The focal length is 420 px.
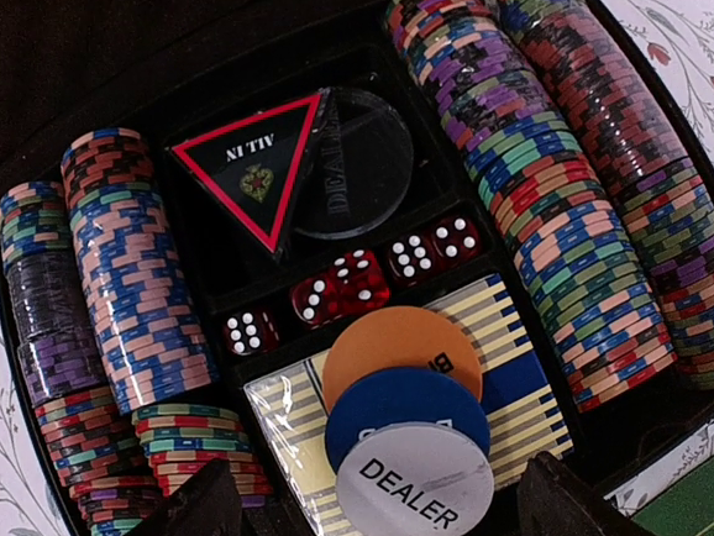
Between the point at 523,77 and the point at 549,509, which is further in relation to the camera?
the point at 523,77

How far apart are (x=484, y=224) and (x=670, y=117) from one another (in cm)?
8.9

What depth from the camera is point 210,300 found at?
0.458 feet

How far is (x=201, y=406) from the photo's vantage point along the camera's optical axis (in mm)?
121

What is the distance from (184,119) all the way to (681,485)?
26.2cm

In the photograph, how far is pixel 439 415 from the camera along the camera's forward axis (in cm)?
11.2

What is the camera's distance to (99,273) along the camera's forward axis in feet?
0.401

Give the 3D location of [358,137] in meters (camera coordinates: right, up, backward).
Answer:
(0.001, 0.049, -0.155)

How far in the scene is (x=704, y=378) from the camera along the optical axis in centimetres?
10.7

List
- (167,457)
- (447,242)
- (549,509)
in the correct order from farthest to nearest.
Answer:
(447,242)
(167,457)
(549,509)

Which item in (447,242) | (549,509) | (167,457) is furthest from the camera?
(447,242)

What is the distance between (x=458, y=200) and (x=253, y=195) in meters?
0.070

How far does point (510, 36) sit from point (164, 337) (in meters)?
0.165

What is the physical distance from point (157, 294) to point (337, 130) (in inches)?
3.50

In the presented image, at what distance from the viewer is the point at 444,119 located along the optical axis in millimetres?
136

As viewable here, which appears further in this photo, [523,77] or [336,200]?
[336,200]

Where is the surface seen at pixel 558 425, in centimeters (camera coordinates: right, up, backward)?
(6.4, -5.0, -11.7)

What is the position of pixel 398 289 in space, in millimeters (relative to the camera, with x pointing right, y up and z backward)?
(14, -7, -141)

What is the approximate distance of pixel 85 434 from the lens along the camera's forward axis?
119 mm

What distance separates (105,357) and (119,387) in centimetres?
1.1

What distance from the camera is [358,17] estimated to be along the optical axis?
14.0cm

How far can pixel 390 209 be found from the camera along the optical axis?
0.149m

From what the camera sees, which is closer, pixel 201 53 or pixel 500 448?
pixel 500 448
